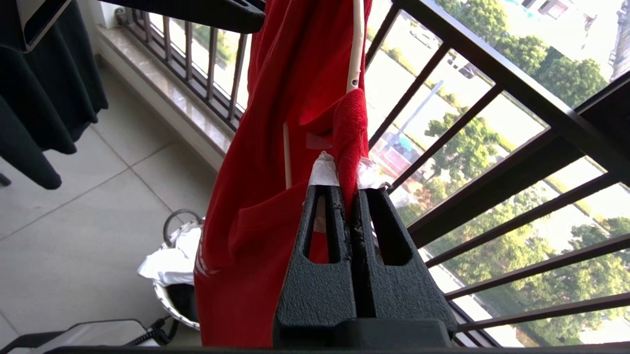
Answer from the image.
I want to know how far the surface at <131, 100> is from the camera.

I'd say 154.4cm.

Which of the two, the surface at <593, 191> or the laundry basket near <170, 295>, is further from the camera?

I'd go with the laundry basket near <170, 295>.

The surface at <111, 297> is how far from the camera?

It's 110.5cm away.

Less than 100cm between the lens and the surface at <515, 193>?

yes

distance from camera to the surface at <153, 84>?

Maybe 135.2cm.

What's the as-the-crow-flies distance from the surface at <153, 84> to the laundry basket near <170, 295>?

My estimate is 89.2cm.

